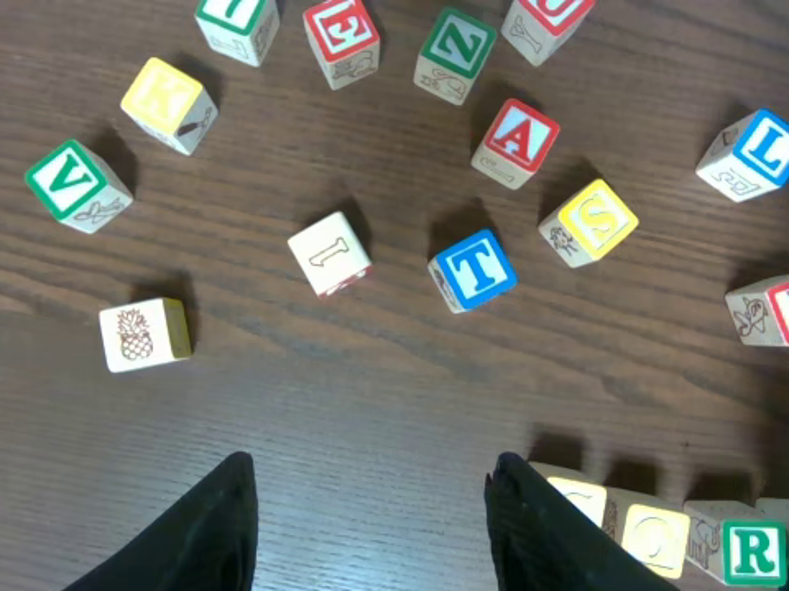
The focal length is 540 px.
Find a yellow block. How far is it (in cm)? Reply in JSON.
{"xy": [161, 96], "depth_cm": 25.7}
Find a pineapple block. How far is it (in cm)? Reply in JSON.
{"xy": [143, 327], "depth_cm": 24.7}
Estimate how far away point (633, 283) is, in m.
0.286
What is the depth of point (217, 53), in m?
0.291
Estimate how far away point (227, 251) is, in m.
0.282
